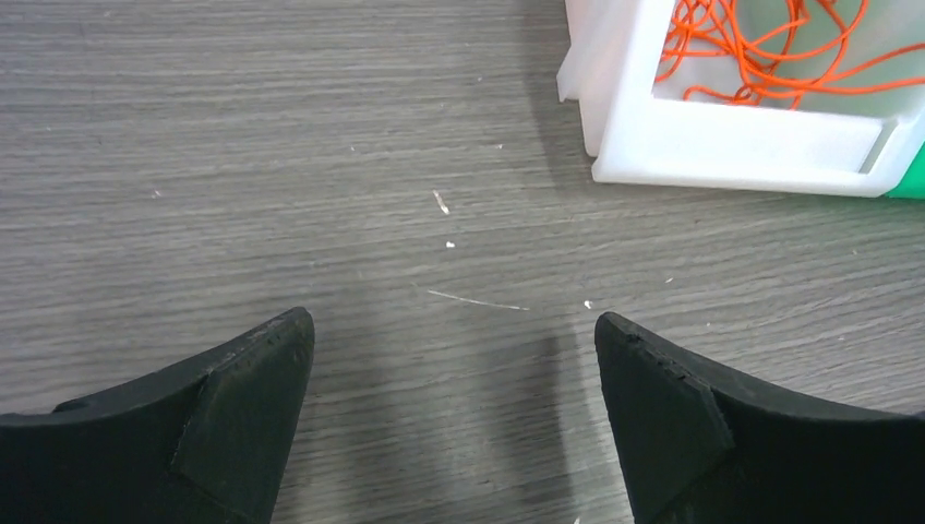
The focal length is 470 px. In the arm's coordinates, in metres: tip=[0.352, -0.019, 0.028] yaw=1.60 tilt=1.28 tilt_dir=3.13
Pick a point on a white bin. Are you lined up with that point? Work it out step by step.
White bin: pixel (839, 146)
Where the gripper would land if lowered straight down: (448, 334)
Gap right in the picture ≈ 0.135 m
Gap up in the picture ≈ 0.062 m
Picture right, in the arm's axes = (cos(yaw), sin(yaw)) = (cos(1.60), sin(1.60)) = (-0.029, 1.000)
Picture up, in the arm's axes = (-sin(yaw), cos(yaw)) = (-1.000, -0.029)
Move = gap right × picture right + gap up × picture up = 0.135 × (-0.029, 1.000) + 0.062 × (-1.000, -0.029) = (-0.066, 0.133) m
Target = tip + move = (0.352, -0.019) + (-0.066, 0.133) = (0.286, 0.114) m
Length of the move = √((-0.066)² + 0.133²) = 0.148 m
Lined up (within 0.02 m)? 0.148 ≥ 0.02, so no
